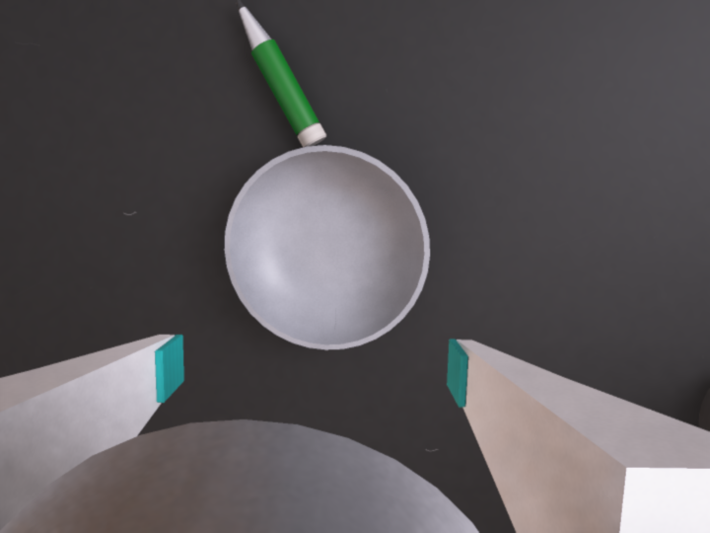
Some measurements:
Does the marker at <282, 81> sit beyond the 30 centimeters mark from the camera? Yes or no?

No

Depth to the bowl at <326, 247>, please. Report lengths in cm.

28.2 centimeters

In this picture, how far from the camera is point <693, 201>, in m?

0.264 meters

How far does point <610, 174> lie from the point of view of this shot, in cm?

26.4 centimeters

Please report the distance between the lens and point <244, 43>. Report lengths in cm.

26.6 centimeters

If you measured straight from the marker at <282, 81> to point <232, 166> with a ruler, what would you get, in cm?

6.0 centimeters

